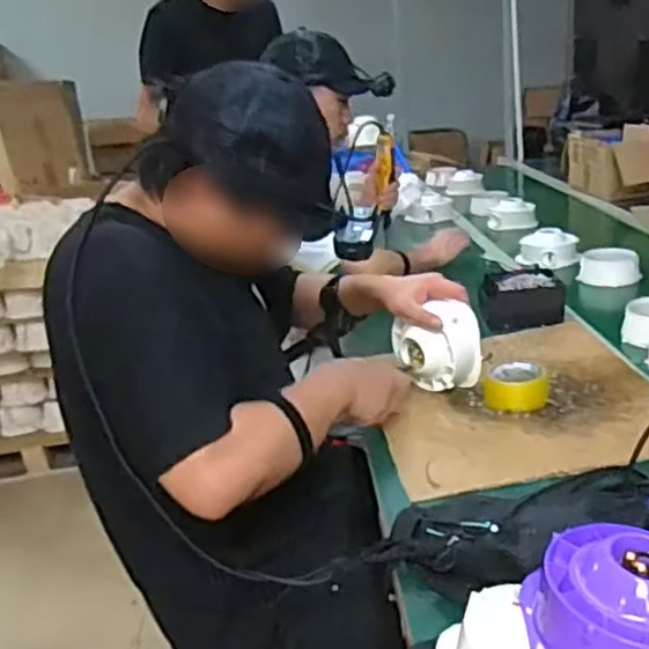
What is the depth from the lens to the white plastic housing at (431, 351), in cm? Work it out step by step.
Opposite edges: (438, 300), (438, 392)
Real size across the line of sight: about 13.7 cm
Size in pixels = 392 - 300 = 92 px
Focal length: about 770 px
Depth = focal length * real size / size in pixels = 770 * 13.7 / 92 = 114.7 cm
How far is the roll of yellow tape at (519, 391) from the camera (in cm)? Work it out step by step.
Opposite edges: (479, 388), (550, 388)
Real size across the line of sight: about 10.3 cm
Size in pixels = 550 - 479 = 71 px
Depth = focal length * real size / size in pixels = 770 * 10.3 / 71 = 111.7 cm
